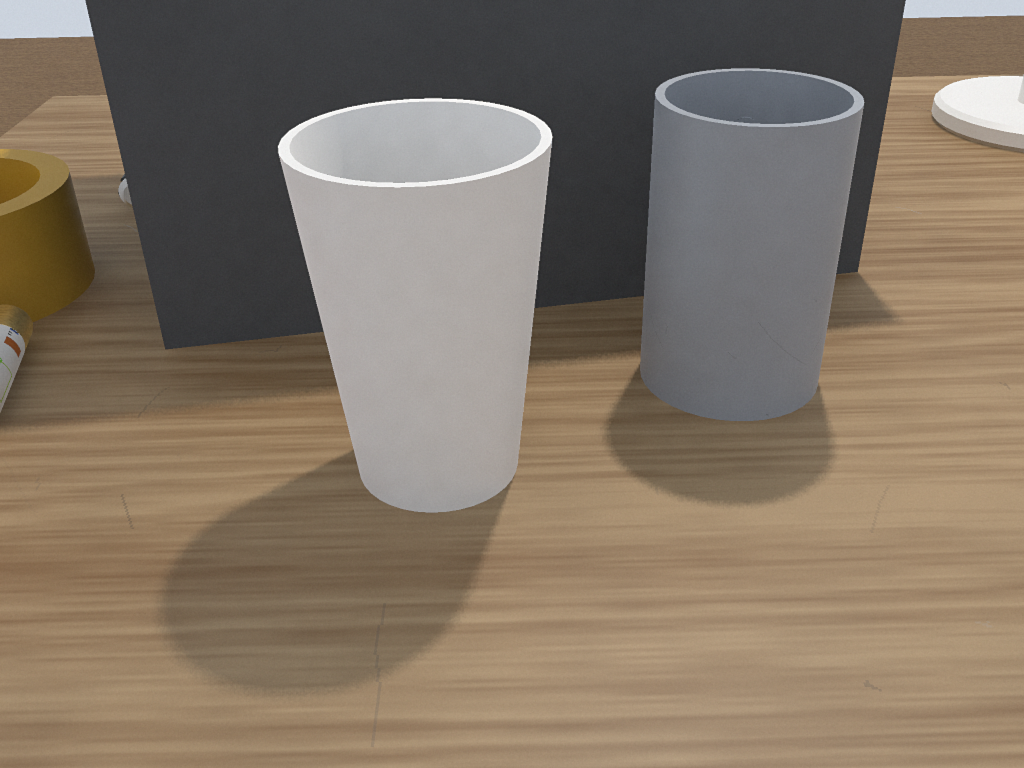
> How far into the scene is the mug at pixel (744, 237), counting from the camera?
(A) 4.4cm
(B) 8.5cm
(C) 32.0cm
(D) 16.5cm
(C)
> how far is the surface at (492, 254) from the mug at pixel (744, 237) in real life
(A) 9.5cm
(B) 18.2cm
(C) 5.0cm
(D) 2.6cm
(A)
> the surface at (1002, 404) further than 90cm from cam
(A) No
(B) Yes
(A)
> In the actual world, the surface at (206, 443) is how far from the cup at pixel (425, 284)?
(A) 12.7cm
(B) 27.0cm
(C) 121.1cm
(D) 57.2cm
(A)
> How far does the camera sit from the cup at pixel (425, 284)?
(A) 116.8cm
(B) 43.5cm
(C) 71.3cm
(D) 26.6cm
(D)
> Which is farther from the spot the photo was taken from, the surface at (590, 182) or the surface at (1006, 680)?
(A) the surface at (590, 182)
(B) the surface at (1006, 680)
(A)
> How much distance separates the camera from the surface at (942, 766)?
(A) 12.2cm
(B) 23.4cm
(B)
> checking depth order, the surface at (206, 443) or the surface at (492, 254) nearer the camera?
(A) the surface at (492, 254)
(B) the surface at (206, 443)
(A)
